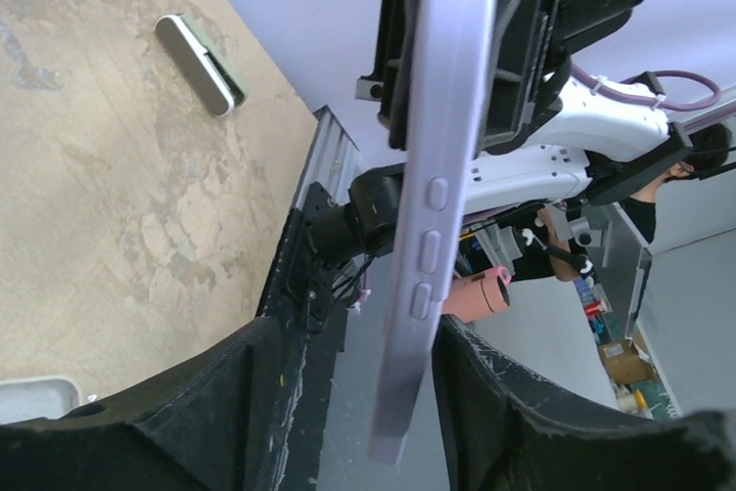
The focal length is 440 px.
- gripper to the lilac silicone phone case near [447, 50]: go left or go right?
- right
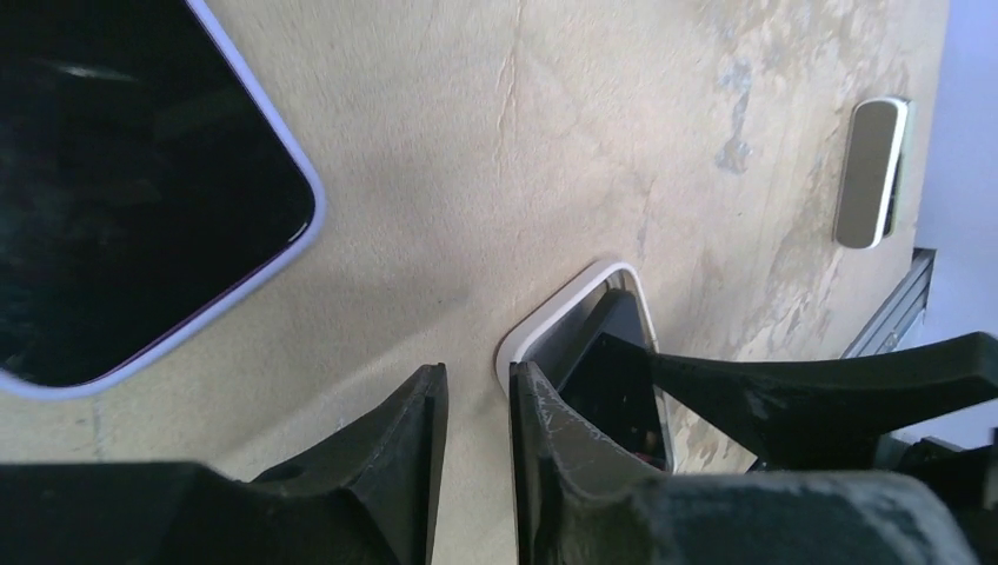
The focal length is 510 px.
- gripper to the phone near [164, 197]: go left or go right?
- left
